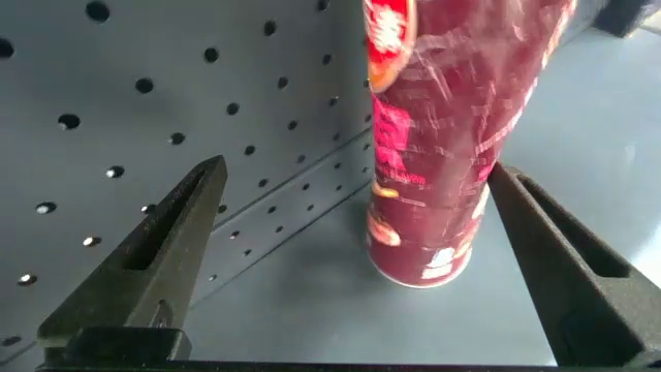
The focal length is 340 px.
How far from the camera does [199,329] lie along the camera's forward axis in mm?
189

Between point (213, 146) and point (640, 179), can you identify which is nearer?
point (213, 146)

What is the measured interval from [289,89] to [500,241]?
6.58 inches

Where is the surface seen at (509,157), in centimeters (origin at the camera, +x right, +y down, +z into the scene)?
(14.3, -2.6, 26.5)

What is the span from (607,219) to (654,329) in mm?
206

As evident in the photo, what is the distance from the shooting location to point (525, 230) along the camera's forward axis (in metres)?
0.104

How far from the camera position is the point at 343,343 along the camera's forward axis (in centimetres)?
18.4

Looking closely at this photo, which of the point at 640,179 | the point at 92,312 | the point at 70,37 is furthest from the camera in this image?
the point at 640,179

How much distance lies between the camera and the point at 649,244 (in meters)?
0.217

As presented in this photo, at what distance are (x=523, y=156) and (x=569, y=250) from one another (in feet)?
0.681

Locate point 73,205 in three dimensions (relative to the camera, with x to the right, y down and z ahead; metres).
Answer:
(-0.090, 0.005, 0.118)

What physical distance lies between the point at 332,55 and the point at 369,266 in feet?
0.410

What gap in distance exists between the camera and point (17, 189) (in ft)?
0.340

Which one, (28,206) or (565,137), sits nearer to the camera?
(28,206)

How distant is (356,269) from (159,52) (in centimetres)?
15.5

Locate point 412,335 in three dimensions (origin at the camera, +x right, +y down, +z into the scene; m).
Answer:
(0.046, 0.080, 0.186)

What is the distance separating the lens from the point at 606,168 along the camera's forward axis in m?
0.257

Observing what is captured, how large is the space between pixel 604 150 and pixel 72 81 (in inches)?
13.50

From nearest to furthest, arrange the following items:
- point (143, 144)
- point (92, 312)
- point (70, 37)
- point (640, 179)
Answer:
point (92, 312) → point (70, 37) → point (143, 144) → point (640, 179)

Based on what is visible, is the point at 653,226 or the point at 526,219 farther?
the point at 653,226

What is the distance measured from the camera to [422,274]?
179mm

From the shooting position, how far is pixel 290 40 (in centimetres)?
13.3

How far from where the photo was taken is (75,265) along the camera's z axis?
13.2 centimetres
